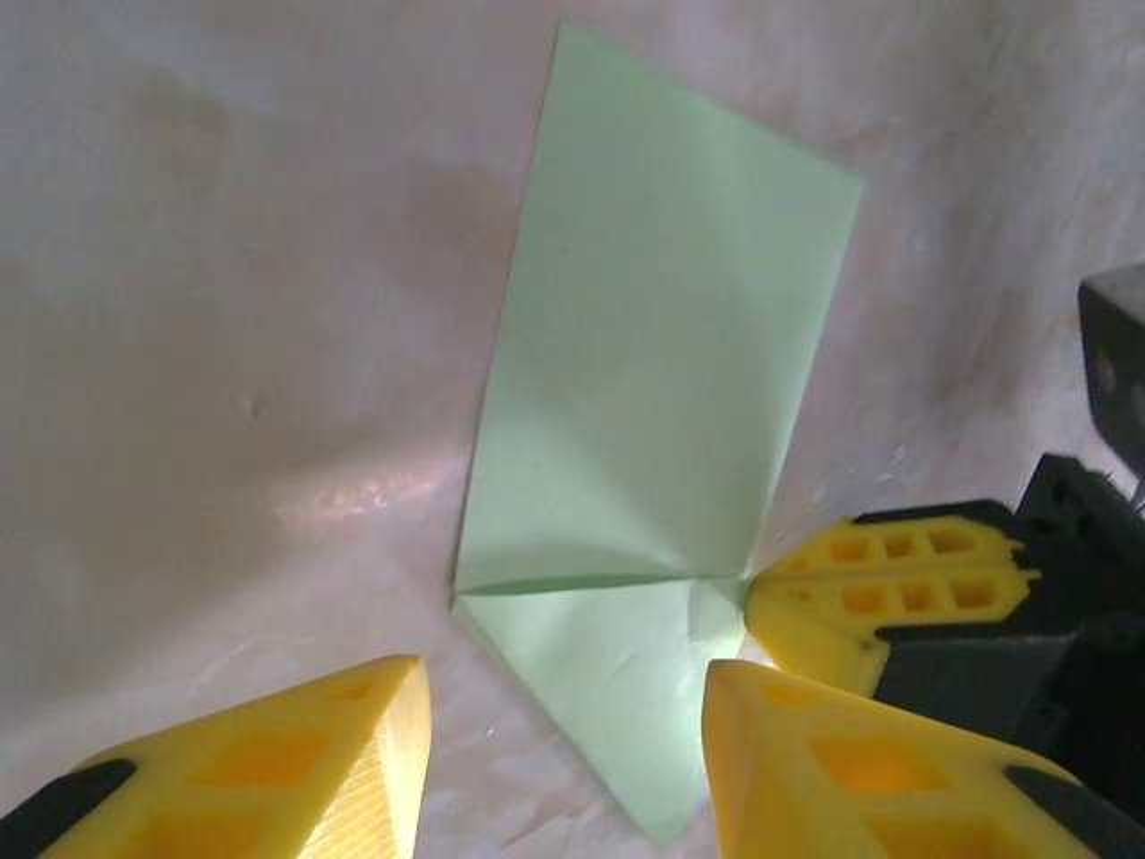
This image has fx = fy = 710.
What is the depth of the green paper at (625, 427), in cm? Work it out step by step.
Actual size: about 13.3 cm
Opposite edges: (550, 714), (712, 102)
Size in pixels = sqrt((712 - 550)^2 + (714 - 102)^2) = 633 px
Distance = focal length * actual size / size in pixels = 710 * 13.3 / 633 = 14.9 cm
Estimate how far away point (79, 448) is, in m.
0.085
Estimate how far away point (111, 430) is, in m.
0.086
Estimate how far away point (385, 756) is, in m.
0.074
